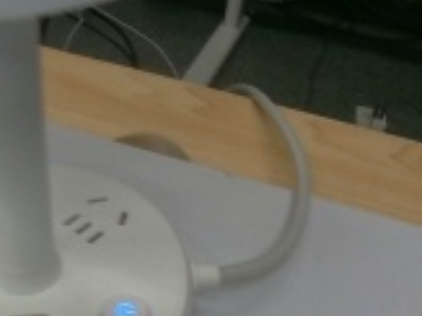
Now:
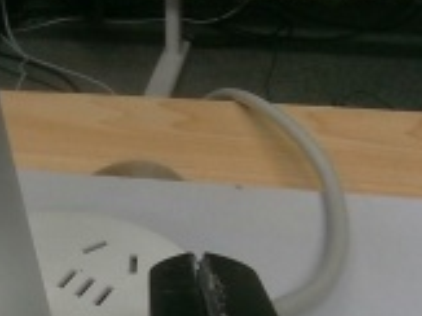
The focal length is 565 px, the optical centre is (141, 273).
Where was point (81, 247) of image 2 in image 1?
[87, 198]
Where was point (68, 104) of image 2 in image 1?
[107, 74]
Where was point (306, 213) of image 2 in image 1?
[276, 206]
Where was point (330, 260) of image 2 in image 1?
[279, 246]
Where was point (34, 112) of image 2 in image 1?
[77, 75]
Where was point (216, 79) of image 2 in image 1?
[267, 59]
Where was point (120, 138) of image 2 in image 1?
[145, 112]
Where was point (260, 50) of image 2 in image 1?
[317, 39]
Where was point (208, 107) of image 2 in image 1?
[227, 99]
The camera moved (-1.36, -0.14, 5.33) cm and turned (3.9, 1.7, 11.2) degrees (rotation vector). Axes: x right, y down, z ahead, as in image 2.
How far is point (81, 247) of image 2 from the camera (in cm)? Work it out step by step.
Match in image 1: (87, 198)
Lens distortion: small
With the camera's turn undone = (87, 198) rotated by (-3.9, -1.7, -11.2) degrees = (61, 250)
Shift in x = 61 − 81 = -20 px
Pixels from centre = 61 − 141 = -80 px
Depth = (focal length × move right − pixels from centre × move ahead) / shift = (565 × (-1.36) − (-80) × 5.33) / (-20) = (-768.4 − (-426.4)) / (-20) = -342 / (-20) = 17.1 cm
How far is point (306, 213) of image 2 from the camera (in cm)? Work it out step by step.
Match in image 1: (276, 206)
Lens distortion: small
With the camera's turn undone = (276, 206) rotated by (-3.9, -1.7, -11.2) degrees = (246, 222)
Shift in x = 246 − 306 = -60 px
Pixels from centre = 246 − 141 = 105 px
Depth = (focal length × move right − pixels from centre × move ahead) / shift = (565 × (-1.36) − 105 × 5.33) / (-60) = (-768.4 − 559.65) / (-60) = -1328.05 / (-60) = 22.1 cm
